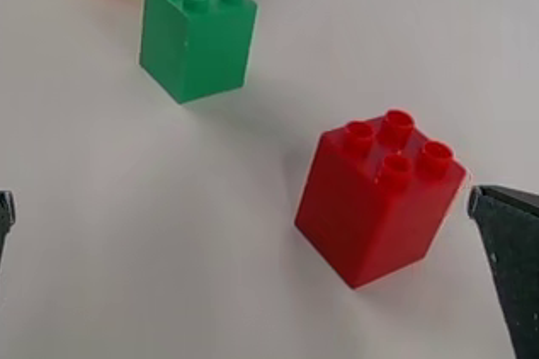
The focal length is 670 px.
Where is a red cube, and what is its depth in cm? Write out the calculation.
Position in the image: (381, 188)
Opposite edges: (317, 247), (432, 142)
Span in pixels = sqrt((432 - 317)^2 + (247 - 142)^2) = 156 px
Real span: about 4.6 cm
Depth = focal length * real span / span in pixels = 670 * 4.6 / 156 = 19.8 cm
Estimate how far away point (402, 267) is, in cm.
20.7
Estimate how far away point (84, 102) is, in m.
0.251
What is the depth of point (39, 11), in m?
0.296
